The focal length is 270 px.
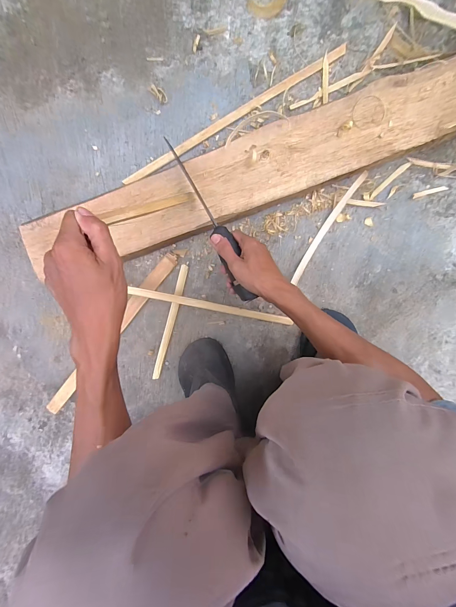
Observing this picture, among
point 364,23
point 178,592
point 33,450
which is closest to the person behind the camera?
point 178,592

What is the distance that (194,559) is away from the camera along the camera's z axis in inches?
5.40

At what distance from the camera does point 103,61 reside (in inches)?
19.37

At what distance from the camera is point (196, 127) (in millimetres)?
501

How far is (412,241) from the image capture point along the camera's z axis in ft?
1.663

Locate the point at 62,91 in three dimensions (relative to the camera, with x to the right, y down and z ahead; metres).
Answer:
(-0.313, -0.401, 0.504)

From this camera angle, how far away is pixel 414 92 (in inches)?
16.76

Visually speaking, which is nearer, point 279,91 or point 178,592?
point 178,592

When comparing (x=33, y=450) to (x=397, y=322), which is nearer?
(x=397, y=322)

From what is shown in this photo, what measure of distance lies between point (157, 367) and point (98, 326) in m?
0.322

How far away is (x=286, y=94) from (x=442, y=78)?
0.793ft

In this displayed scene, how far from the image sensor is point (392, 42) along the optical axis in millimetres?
455

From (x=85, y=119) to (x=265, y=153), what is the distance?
35.3 cm

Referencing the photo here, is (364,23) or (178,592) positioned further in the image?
(364,23)

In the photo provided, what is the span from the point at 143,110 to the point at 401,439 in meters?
0.619

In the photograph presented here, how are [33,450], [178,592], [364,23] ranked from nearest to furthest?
[178,592] → [364,23] → [33,450]

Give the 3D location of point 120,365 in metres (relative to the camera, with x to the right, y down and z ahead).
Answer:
(-0.228, 0.133, 0.569)

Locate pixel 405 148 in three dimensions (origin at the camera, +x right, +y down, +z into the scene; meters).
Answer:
(0.291, -0.256, 0.438)

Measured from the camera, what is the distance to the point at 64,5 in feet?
1.572

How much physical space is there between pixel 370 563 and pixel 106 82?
2.335 ft

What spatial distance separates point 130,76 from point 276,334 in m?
0.566

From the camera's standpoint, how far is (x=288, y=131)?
1.457 ft

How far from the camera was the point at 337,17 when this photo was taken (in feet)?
1.524
